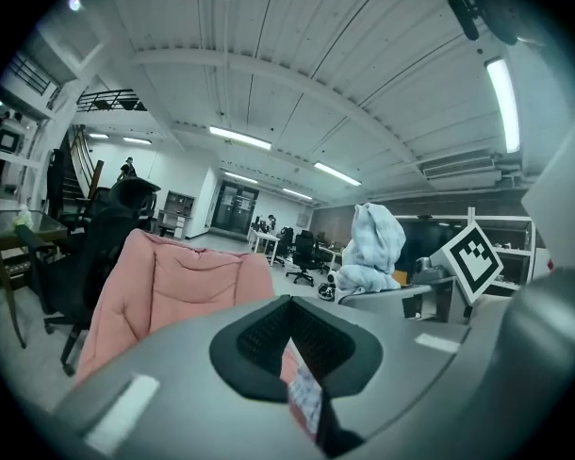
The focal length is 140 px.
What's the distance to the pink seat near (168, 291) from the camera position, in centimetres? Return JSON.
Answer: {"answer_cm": 46.1}
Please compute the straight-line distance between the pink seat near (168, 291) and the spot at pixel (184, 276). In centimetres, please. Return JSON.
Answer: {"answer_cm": 9.4}
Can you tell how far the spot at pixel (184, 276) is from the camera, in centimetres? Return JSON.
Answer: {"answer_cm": 51.3}
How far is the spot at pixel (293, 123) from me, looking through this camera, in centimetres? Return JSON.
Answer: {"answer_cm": 228.3}
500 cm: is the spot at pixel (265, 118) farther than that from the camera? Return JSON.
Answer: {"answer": false}
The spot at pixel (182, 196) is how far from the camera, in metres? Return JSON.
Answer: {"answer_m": 3.772}
